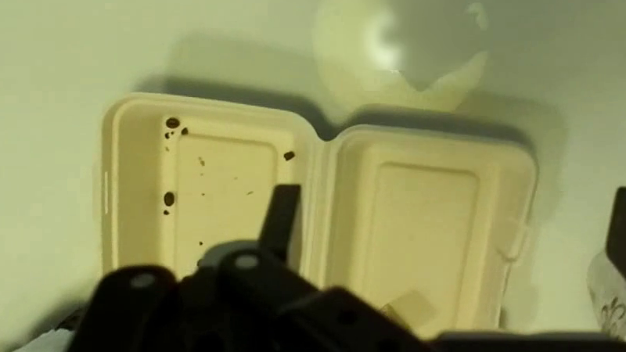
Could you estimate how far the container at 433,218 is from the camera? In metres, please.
0.440 metres

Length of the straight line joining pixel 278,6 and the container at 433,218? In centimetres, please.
19.7 centimetres

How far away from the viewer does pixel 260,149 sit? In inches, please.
17.6 inches

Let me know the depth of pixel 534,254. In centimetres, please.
43.7 centimetres

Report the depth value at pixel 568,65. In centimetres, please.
38.6 centimetres

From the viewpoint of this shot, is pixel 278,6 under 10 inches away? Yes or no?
No

